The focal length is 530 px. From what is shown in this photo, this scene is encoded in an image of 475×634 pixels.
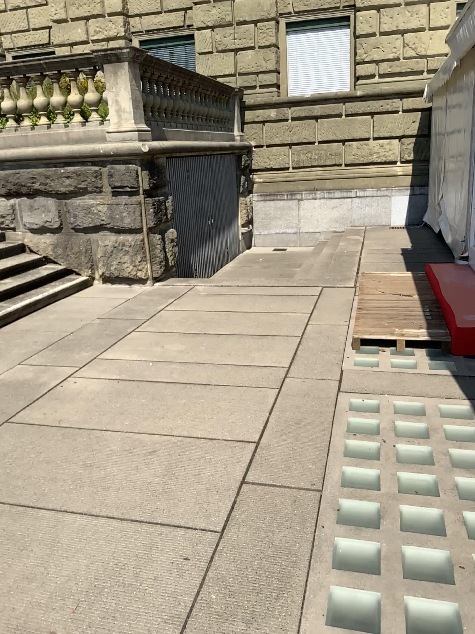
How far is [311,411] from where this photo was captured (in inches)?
130

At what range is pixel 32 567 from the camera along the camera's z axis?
6.97 feet

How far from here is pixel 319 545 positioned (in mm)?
2182

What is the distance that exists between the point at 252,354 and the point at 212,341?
52 centimetres

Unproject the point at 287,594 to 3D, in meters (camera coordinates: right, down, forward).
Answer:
(0.19, 1.05, 1.94)

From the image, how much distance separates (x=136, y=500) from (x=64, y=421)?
3.46 feet

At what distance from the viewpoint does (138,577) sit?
2.05 metres

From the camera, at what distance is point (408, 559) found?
2078mm

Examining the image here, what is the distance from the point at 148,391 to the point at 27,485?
46.0 inches

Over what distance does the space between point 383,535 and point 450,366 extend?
6.77 feet

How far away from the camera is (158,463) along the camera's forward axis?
9.20 ft

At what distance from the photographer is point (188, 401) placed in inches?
138

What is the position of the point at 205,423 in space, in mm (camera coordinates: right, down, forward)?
(-189, 689, 3199)

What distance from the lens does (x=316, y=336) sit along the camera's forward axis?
465cm

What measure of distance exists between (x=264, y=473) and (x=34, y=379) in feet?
7.47

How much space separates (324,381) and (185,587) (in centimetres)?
199

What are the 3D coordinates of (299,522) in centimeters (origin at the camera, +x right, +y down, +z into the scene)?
(28, 93, 231)

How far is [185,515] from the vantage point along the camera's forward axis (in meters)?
2.38
